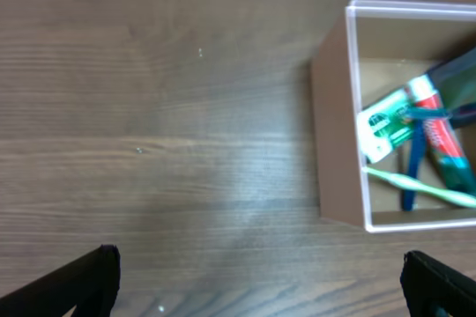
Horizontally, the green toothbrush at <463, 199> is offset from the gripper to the right.
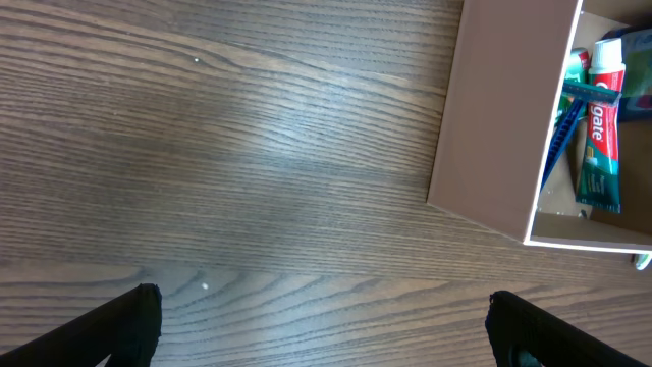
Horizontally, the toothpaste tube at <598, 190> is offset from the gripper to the right.
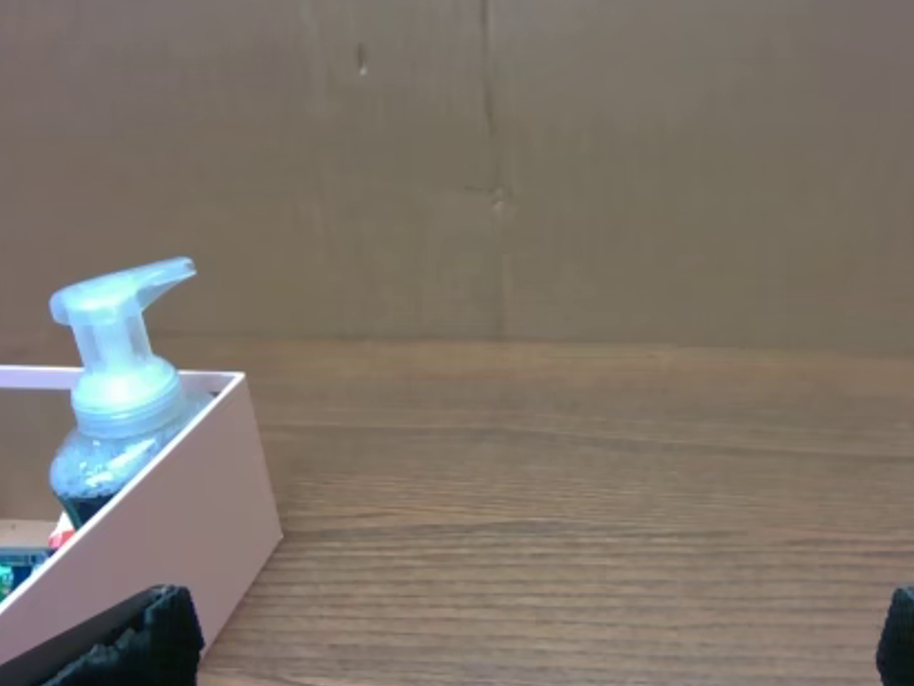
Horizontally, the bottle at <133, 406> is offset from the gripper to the left.
